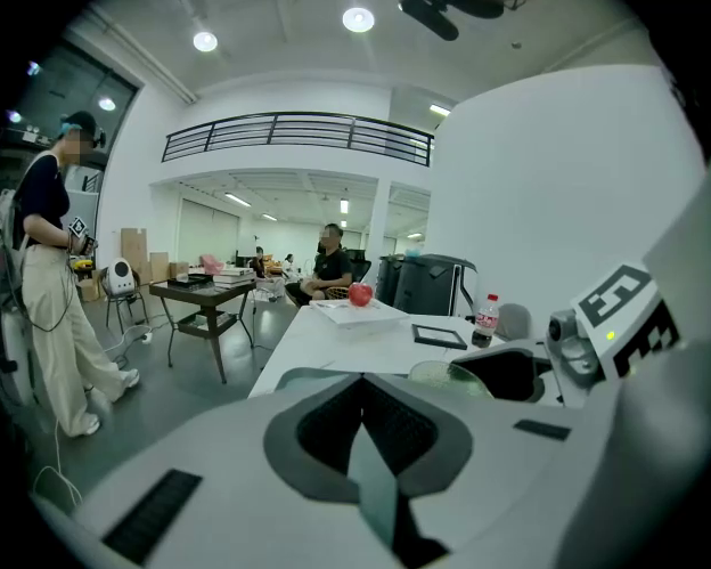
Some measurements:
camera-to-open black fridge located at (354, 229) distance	not visible
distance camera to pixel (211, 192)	359 centimeters
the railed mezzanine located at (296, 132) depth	257 centimeters
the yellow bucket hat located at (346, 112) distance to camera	can't see any yellow bucket hat
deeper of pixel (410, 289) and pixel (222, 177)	pixel (222, 177)
